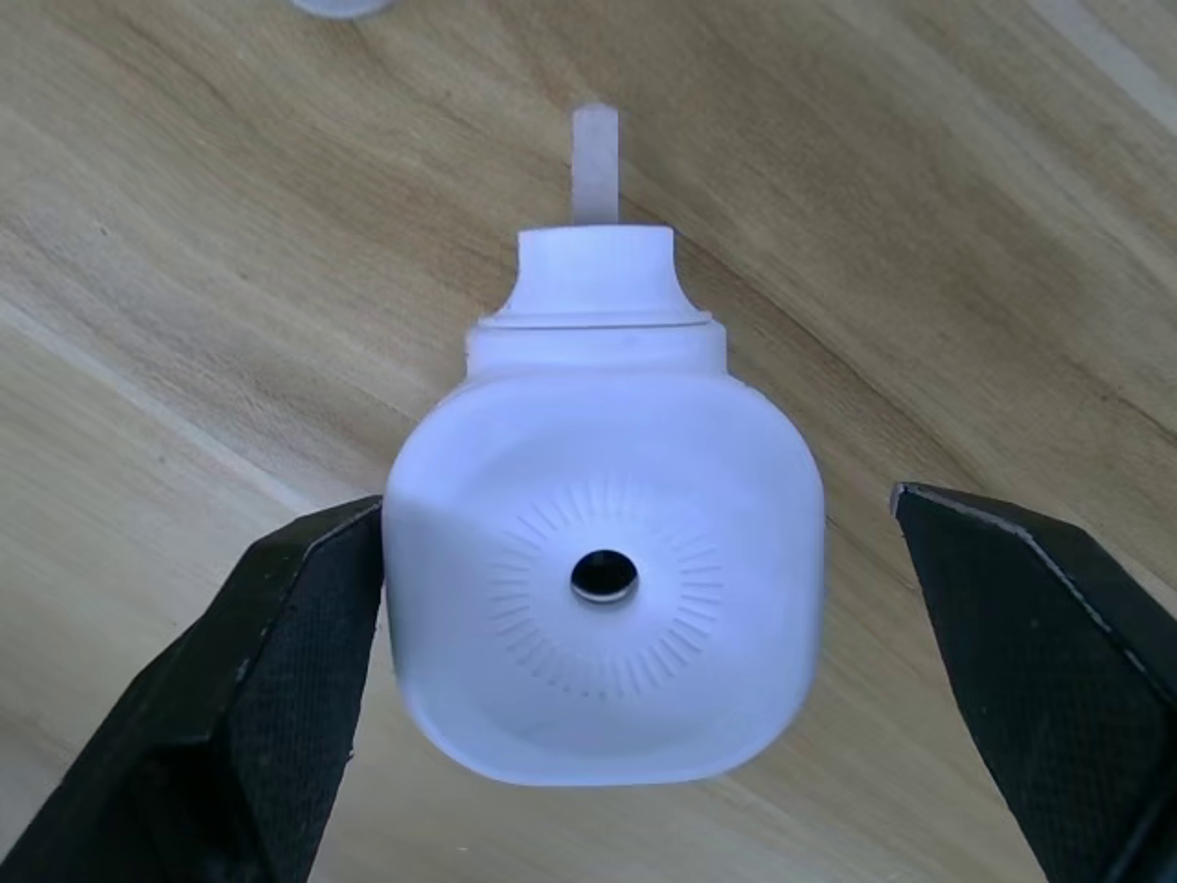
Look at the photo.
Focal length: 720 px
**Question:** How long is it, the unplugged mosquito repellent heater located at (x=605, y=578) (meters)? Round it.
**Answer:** 0.10 m

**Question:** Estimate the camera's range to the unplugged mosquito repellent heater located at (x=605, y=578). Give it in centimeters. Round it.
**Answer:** 9 cm

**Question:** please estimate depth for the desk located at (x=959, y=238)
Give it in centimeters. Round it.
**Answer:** 12 cm

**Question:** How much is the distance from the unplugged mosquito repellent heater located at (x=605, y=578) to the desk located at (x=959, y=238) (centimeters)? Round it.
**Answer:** 8 cm

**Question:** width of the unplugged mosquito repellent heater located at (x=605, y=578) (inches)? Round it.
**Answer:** 2 in

